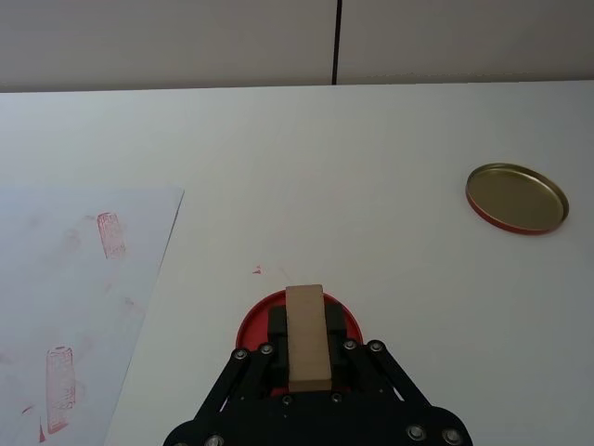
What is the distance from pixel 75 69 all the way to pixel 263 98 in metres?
0.196

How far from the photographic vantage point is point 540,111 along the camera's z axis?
1.015 ft

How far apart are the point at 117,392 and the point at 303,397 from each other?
0.103 meters

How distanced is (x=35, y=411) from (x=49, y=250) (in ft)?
0.309

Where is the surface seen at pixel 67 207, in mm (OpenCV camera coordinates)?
(-153, -11, 243)

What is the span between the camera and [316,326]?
160 millimetres

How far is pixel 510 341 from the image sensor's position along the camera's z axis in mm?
183

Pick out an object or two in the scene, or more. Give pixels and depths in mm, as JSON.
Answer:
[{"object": "shallow gold-coloured lid", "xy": [516, 197], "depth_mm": 242}, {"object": "stamp", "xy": [306, 336], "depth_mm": 157}]

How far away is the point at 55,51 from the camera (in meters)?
0.344

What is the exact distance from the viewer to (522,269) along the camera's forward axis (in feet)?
0.689

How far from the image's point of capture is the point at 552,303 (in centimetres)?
19.6

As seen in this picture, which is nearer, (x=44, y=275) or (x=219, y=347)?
(x=219, y=347)

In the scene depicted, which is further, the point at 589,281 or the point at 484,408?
the point at 589,281

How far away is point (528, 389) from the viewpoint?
16.8 centimetres

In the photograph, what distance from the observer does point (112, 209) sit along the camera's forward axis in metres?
0.242

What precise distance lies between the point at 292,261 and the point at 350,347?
76 millimetres

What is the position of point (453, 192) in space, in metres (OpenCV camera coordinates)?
(0.109, -0.021, 0.250)

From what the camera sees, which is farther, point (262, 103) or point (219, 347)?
point (262, 103)
